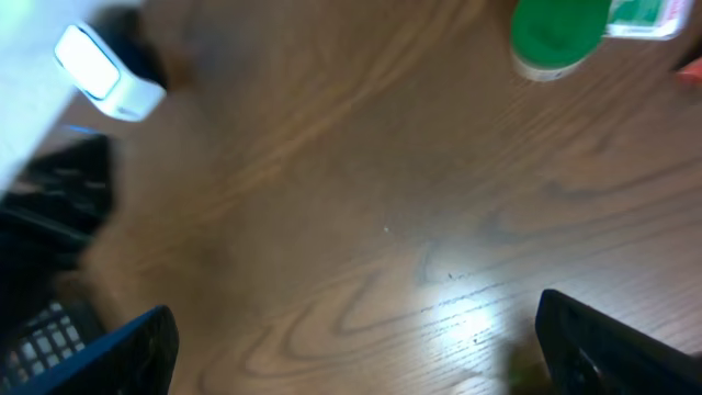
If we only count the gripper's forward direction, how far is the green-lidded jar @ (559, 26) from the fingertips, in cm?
approx. 22.0 centimetres
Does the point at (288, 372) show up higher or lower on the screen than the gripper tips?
lower
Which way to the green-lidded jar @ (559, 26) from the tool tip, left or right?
right
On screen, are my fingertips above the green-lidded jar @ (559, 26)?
no
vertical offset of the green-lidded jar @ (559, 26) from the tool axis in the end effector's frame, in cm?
7.7 centimetres up
